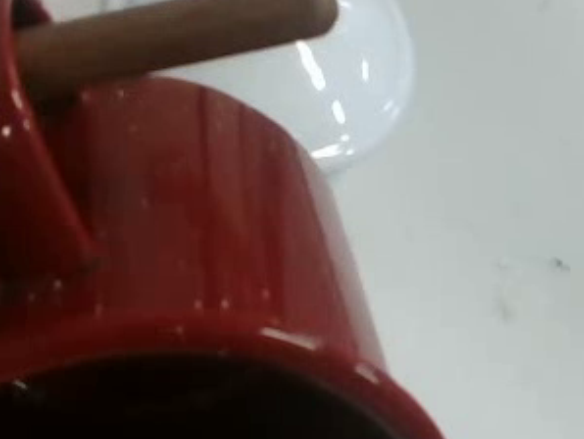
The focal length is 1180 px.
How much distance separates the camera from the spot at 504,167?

57.0cm

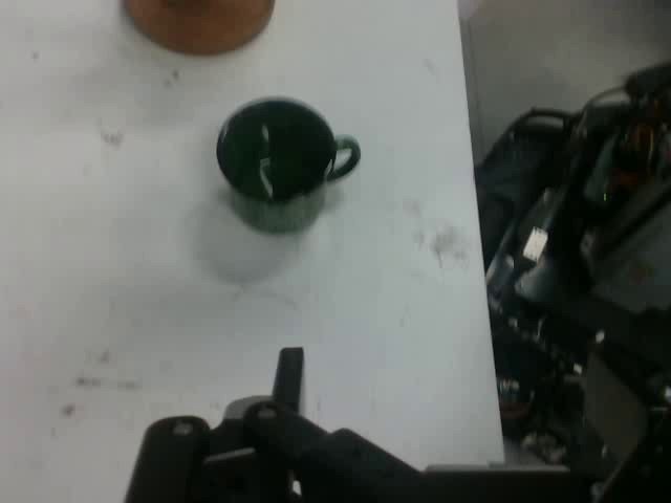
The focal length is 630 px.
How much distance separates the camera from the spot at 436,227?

56.0cm

